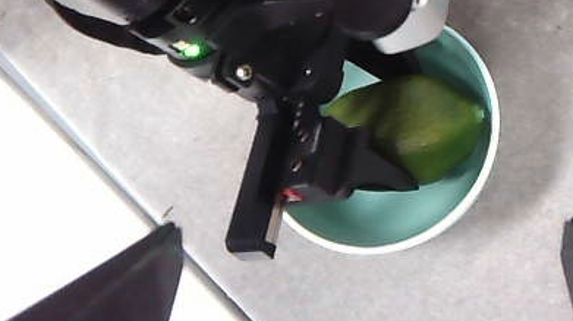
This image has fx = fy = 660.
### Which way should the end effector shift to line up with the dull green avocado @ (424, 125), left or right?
Right

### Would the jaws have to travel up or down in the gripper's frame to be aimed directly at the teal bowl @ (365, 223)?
Down

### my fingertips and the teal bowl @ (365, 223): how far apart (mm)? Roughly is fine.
210 mm

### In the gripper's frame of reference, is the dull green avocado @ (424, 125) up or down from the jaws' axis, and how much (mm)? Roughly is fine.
57 mm down

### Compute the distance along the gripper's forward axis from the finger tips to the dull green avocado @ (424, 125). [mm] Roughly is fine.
174 mm

